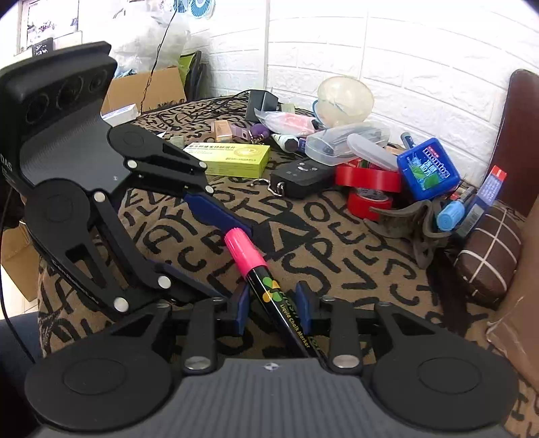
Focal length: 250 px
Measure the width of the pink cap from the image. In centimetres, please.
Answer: 1.6 cm.
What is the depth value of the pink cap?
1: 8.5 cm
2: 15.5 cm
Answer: 2
